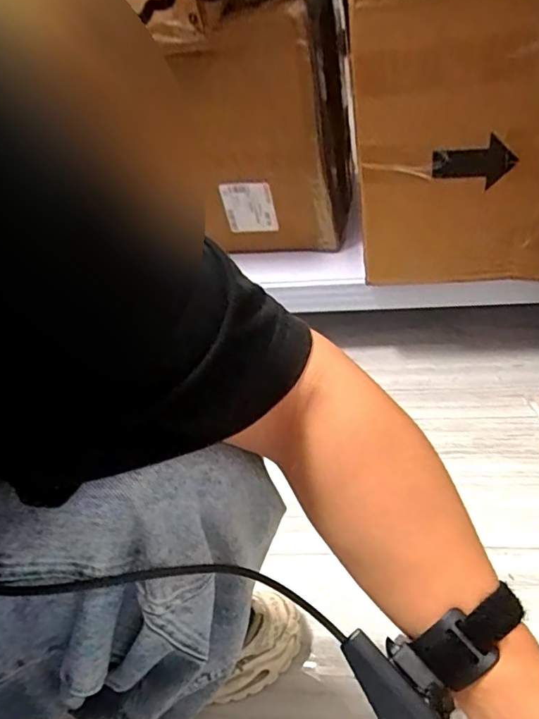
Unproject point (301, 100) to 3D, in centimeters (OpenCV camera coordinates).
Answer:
(5.7, -33.5, 87.8)

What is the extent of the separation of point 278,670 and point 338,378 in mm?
422

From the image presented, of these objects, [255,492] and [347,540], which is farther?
[255,492]

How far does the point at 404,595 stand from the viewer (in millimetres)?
248

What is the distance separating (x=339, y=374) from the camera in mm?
290

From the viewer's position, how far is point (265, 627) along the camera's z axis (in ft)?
1.782

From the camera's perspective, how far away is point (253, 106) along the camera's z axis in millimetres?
898

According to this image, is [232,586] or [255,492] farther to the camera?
[232,586]

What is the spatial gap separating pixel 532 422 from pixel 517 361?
140mm

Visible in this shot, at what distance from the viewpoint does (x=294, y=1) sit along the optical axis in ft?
2.638

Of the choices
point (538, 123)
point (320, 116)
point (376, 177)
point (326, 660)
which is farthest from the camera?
point (320, 116)

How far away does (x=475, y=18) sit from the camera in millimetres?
664

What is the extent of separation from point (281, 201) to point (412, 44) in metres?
0.309

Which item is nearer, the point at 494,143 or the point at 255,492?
the point at 255,492

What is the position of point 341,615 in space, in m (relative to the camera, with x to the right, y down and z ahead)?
(0.084, 0.314, 0.595)

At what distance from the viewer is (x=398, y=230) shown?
83.0 cm

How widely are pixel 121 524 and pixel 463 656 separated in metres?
0.181

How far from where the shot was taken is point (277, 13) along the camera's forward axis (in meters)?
0.828

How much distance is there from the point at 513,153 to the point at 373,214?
201 mm

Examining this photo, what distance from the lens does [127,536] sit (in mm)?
271

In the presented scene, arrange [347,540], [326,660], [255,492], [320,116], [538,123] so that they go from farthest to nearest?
[320,116] → [538,123] → [326,660] → [255,492] → [347,540]

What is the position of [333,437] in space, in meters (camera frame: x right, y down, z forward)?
(0.032, 0.041, 0.266)

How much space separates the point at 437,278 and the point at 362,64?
28.1 centimetres
